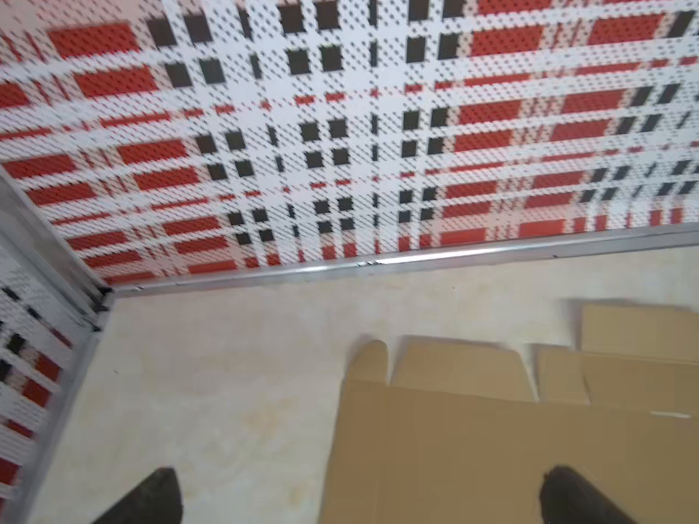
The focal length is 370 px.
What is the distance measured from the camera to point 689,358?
0.39 m

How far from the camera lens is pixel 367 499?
32.9cm

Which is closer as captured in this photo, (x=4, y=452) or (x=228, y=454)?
(x=228, y=454)

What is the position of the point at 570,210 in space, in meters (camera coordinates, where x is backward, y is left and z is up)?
(-0.527, -0.315, 0.067)

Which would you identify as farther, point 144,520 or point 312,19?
point 312,19

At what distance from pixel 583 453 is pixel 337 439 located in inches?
9.12

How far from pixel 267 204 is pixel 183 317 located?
0.17 metres

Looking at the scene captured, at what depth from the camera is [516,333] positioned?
422mm

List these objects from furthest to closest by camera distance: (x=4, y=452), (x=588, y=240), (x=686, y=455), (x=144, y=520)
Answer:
(x=588, y=240) > (x=4, y=452) > (x=686, y=455) > (x=144, y=520)

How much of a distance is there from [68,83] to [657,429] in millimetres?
624

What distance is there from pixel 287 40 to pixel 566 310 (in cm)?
40.4

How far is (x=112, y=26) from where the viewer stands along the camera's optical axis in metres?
0.32

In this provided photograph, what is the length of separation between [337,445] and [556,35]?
1.379 ft

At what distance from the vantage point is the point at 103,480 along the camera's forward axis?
1.168ft

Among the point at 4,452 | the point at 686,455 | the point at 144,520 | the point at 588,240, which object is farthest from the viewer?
the point at 588,240

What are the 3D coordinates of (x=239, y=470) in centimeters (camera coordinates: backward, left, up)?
(-35.3, 10.3, -18.5)

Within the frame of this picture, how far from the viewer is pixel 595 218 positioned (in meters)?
0.53

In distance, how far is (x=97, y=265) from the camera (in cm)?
50.9

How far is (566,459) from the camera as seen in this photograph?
1.103 ft

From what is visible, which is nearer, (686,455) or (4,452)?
(686,455)

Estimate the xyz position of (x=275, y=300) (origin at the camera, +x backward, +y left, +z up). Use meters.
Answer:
(-0.476, 0.092, -0.047)

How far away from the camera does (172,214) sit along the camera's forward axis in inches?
18.45

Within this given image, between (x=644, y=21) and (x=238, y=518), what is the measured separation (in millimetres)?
564
